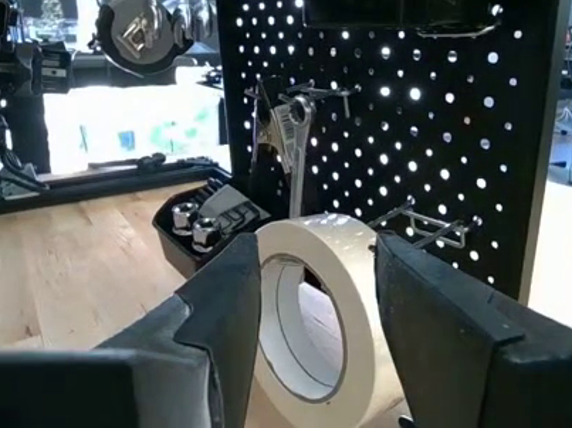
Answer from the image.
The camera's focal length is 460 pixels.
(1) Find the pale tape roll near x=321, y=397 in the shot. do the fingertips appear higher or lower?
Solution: higher
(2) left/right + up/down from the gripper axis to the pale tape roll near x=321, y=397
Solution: right by 0.013 m and down by 0.148 m
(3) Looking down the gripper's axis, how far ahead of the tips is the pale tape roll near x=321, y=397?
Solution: 0.098 m
